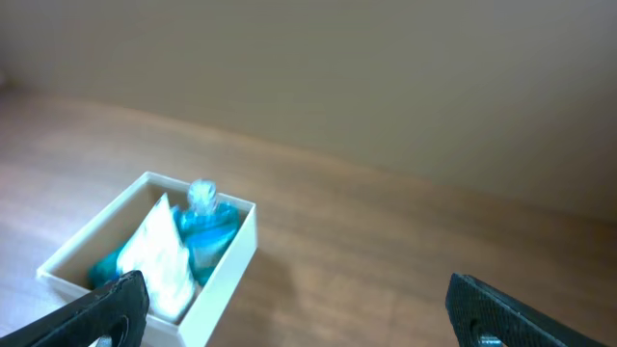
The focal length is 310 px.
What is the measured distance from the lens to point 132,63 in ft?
2.332

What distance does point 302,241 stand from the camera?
20.96 inches

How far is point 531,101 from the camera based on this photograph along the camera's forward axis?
522 mm

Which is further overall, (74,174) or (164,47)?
(164,47)

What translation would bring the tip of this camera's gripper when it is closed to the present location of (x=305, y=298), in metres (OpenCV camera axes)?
(-0.001, 0.149, 0.362)

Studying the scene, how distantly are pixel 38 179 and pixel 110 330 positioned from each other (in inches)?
27.48

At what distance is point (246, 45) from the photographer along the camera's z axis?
1.992ft

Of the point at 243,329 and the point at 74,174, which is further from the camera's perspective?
the point at 74,174

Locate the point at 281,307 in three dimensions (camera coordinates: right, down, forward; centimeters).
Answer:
(-3.4, 19.2, 44.3)

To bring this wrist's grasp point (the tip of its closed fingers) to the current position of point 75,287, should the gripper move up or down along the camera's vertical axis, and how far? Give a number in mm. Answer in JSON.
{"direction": "down", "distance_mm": 91}

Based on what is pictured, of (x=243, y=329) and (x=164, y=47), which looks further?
(x=164, y=47)

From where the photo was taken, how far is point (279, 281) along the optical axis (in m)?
0.472

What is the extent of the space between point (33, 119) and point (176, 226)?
64.7cm

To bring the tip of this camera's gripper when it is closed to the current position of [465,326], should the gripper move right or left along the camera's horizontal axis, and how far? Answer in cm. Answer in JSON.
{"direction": "right", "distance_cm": 4.5}

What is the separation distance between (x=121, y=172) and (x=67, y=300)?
0.324 meters

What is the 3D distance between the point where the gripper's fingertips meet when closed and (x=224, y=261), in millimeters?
311

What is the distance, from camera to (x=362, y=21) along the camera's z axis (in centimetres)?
52.1

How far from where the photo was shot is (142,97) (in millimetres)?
767

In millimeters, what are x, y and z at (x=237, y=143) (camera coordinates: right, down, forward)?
(-158, -68, 730)

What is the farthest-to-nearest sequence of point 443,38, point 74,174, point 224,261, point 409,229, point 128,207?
1. point 74,174
2. point 409,229
3. point 443,38
4. point 128,207
5. point 224,261

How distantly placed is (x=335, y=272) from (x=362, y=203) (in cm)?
16.4

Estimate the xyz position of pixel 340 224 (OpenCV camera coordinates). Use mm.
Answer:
(64, 94, 567)

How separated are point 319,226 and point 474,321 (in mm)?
482

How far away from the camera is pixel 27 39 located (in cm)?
75.5

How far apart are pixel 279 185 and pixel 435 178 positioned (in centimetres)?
33.3

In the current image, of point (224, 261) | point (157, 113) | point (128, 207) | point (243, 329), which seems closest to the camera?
point (224, 261)

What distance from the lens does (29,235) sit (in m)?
0.499
